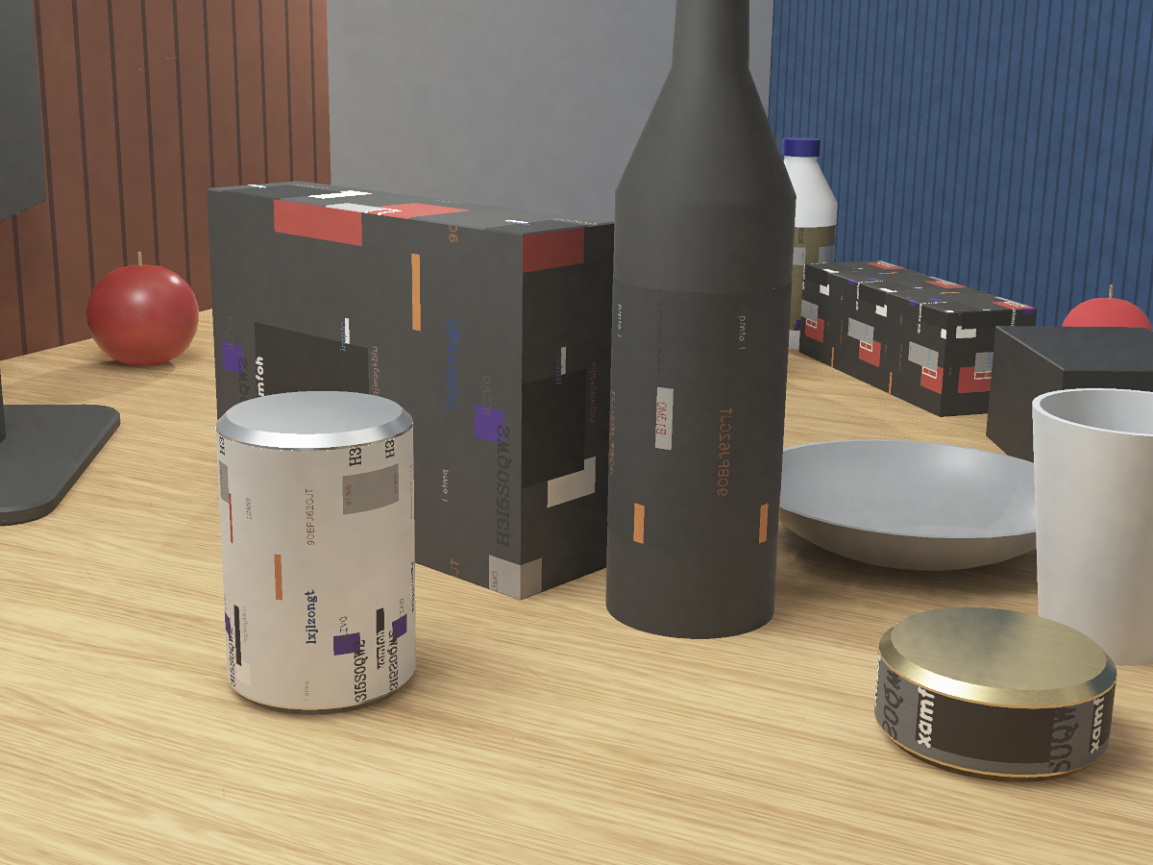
Between the bowl located at (x=909, y=503) and the box located at (x=442, y=349), the one lying at greater depth is the bowl.
The direct distance between the can located at (x=994, y=694) and the bowl located at (x=909, y=503) works out to 305 mm.
Comparing the can located at (x=994, y=694) with the surface at (x=575, y=497), the object at greater depth is the surface at (x=575, y=497).
Relative to the camera, the surface at (x=377, y=268) sits at a depth of 718 mm.
